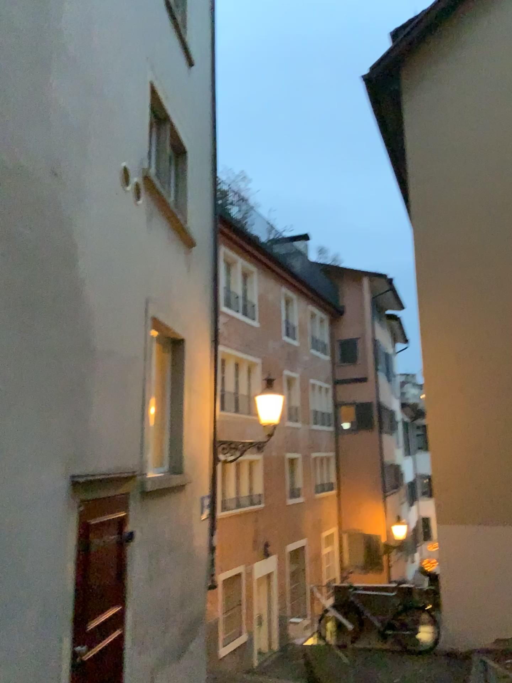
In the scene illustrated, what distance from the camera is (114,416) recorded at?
4695 mm

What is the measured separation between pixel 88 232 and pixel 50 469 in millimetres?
1783

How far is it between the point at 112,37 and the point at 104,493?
12.3ft

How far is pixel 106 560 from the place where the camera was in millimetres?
4199

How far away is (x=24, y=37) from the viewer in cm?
335

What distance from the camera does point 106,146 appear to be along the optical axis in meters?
4.78

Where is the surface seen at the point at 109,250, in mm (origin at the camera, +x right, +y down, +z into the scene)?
(-1207, -691, 4707)

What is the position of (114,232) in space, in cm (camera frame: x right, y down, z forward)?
(-120, -87, 485)

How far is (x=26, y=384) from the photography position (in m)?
3.41

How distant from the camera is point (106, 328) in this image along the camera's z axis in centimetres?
462

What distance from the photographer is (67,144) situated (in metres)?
4.00

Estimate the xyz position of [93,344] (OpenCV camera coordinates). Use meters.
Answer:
(-1.25, 0.08, 4.40)

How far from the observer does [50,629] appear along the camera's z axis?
3607mm

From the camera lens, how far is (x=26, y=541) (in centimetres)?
332

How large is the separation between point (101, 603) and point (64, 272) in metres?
2.37
